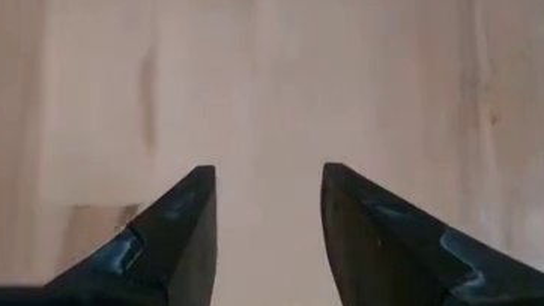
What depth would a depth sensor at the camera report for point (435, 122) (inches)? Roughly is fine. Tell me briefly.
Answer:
10 inches or so.
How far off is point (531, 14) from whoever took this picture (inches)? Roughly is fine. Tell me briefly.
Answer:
Somewhere near 11 inches.
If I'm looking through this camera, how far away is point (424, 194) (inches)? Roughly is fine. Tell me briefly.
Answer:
Roughly 10 inches from the viewpoint.
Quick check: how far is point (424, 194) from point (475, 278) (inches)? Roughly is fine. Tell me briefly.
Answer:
Around 7 inches, point to point.
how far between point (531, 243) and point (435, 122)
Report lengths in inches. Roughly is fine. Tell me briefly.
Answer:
Somewhere around 3 inches.
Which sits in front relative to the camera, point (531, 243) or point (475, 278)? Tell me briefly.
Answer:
Point (475, 278), by the look of it.
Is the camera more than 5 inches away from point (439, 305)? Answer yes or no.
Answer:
No.
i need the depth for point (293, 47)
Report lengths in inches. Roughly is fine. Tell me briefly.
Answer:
The depth is 9 inches.
